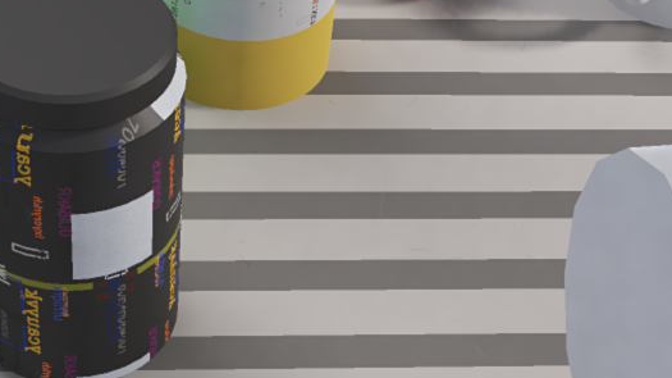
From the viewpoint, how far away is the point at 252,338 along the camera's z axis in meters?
0.616

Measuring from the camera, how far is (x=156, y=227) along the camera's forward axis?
21.63 inches

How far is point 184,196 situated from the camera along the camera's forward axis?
671 mm

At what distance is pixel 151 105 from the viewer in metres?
0.517

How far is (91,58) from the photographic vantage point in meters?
0.508

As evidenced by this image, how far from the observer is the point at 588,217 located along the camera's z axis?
0.460 meters

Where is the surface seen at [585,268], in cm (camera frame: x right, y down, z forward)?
(7.3, 2.3, 46.4)

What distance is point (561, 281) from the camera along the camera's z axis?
0.656m

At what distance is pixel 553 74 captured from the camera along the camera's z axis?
0.756 m

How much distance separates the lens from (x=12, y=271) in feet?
1.787
